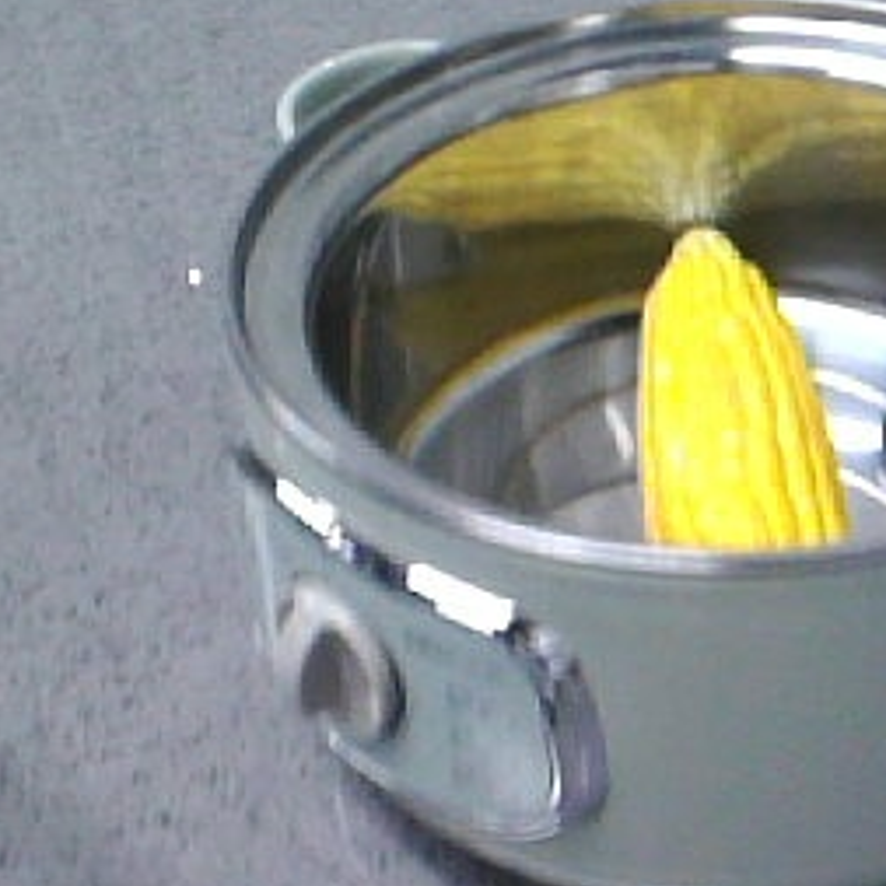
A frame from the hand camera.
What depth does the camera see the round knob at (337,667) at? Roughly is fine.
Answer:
around 38 cm
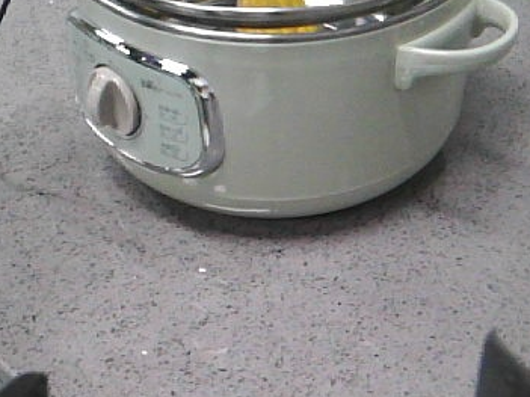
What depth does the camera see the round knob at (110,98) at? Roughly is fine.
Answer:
around 39 cm
